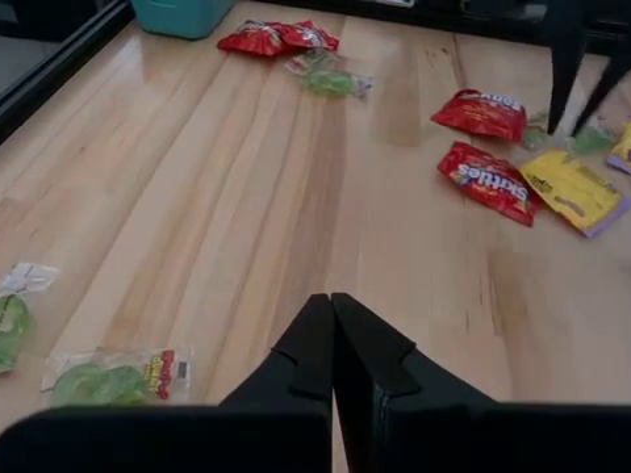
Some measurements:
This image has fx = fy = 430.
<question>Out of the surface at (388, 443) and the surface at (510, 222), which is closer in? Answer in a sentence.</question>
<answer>Of the surface at (388, 443) and the surface at (510, 222), the lower depth value goes to the surface at (388, 443).</answer>
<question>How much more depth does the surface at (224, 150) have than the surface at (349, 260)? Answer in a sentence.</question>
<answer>The distance from the camera to the surface at (224, 150) minus the distance to the surface at (349, 260) comes out to 2.3 inches.</answer>
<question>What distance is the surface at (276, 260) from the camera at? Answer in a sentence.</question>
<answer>The camera sees the surface at (276, 260) at a depth of 11.1 inches.</answer>
